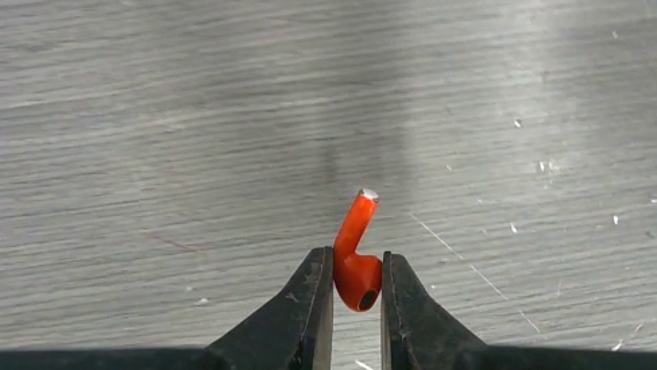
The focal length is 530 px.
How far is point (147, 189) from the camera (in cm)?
15.6
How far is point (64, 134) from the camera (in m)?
0.15
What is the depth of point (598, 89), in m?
0.15
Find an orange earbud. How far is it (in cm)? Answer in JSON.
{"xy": [355, 270], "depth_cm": 13.8}
